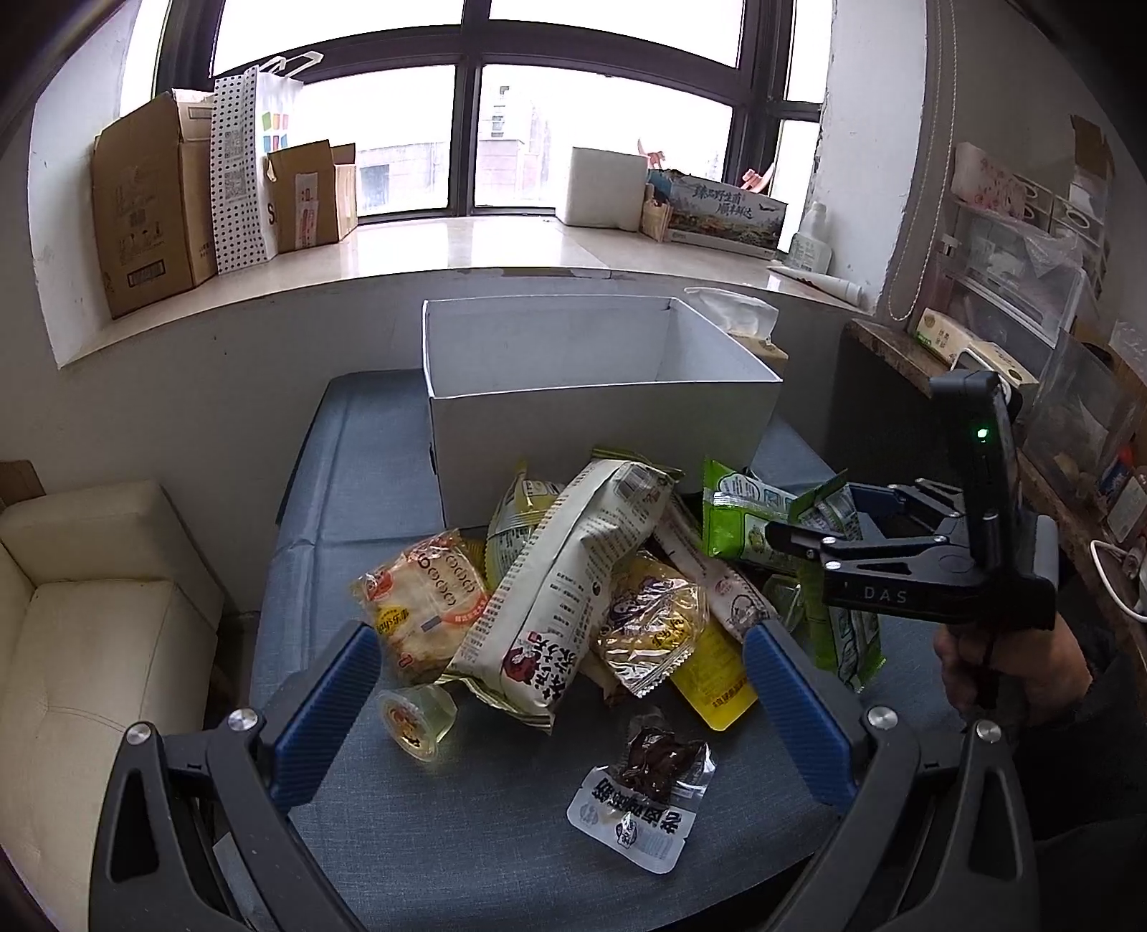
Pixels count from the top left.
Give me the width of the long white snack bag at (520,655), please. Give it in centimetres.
about 5.6 centimetres

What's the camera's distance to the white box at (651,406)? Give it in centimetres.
about 31.5 centimetres

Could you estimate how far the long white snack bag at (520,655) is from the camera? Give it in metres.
about 0.205 metres

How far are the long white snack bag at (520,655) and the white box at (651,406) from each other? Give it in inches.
about 7.9 inches

